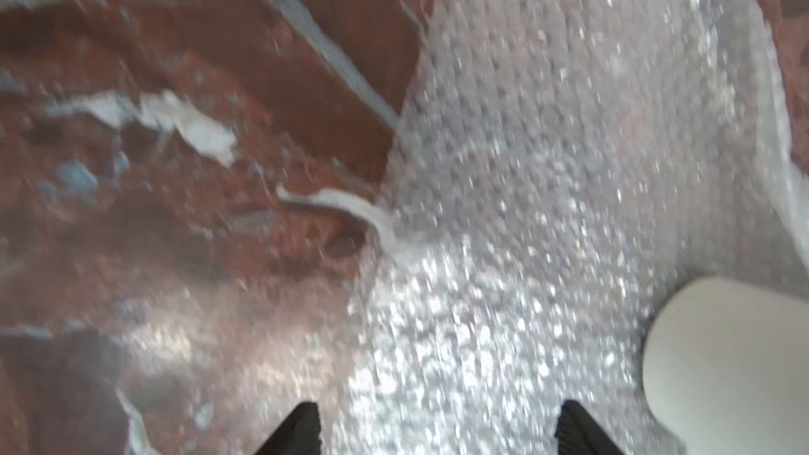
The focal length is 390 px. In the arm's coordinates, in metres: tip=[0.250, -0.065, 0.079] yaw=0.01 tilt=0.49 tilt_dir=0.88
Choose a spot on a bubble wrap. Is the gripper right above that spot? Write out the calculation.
Bubble wrap: pixel (590, 173)
Where the gripper would land: (382, 314)
Error right in the image ≈ 0.102 m
Error up in the image ≈ 0.053 m
Image right, in the arm's axes = (cos(yaw), sin(yaw)) = (cos(0.01), sin(0.01)) = (1.000, 0.010)
Image up, in the arm's axes = (-sin(yaw), cos(yaw)) = (-0.010, 1.000)
Move = error right × image right + error up × image up = 0.102 × (1.000, 0.010) + 0.053 × (-0.010, 1.000) = (0.101, 0.054) m
Goal = tip + move = (0.250, -0.065) + (0.101, 0.054) = (0.351, -0.011) m
Distance to move = √(0.101² + 0.054²) = 0.115 m
Lined up (within 0.02 m)? 0.115 ≥ 0.02, so no
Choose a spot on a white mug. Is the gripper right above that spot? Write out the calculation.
White mug: pixel (751, 379)
Where the gripper would land: (382, 314)
Error right in the image ≈ 0.147 m
Error up in the image ≈ -0.028 m
Image right, in the arm's axes = (cos(yaw), sin(yaw)) = (cos(0.01), sin(0.01)) = (1.000, 0.010)
Image up, in the arm's axes = (-sin(yaw), cos(yaw)) = (-0.010, 1.000)
Move = error right × image right + error up × image up = 0.147 × (1.000, 0.010) + (-0.028) × (-0.010, 1.000) = (0.147, -0.027) m
Goal = tip + move = (0.250, -0.065) + (0.147, -0.027) = (0.397, -0.092) m
Distance to move = √(0.147² + (-0.027)²) = 0.149 m
Lined up (within 0.02 m)? 0.149 ≥ 0.02, so no
